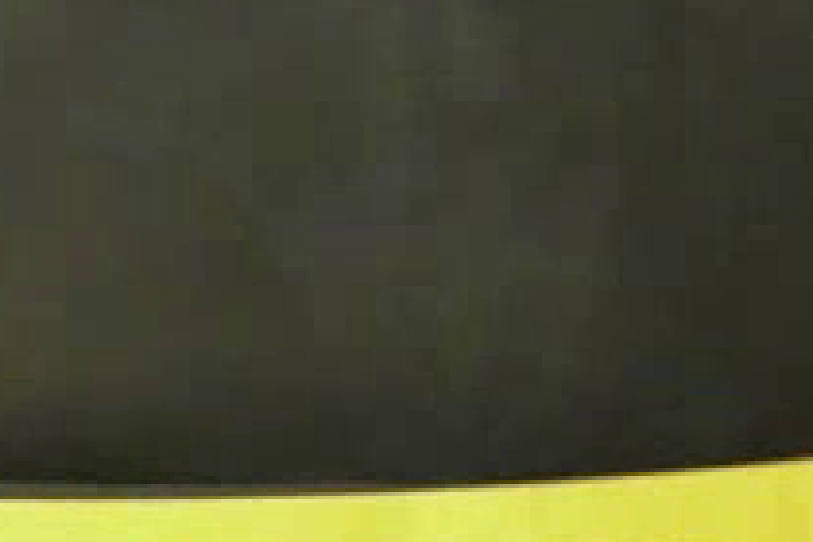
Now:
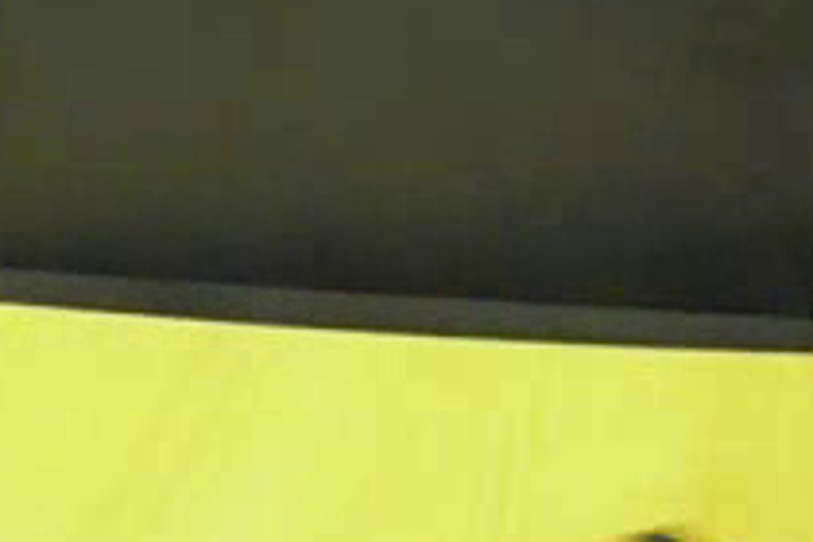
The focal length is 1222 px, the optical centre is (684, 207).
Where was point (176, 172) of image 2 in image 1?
out of view
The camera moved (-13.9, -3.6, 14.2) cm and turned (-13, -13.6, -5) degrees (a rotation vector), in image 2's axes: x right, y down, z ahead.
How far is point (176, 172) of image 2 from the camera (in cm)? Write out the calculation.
Same point in image 1: out of view, so can't triangulate
Depth ≈ 34.5 cm
